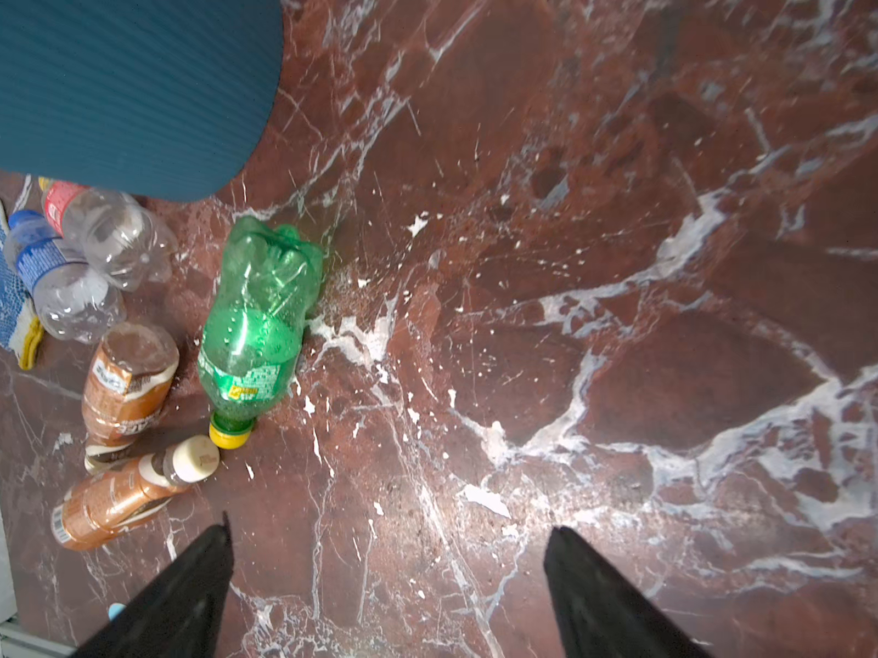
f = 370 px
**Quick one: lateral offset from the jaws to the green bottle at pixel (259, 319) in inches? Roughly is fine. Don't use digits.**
left: three inches

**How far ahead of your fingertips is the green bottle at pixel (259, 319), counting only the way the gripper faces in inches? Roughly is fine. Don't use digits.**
five inches

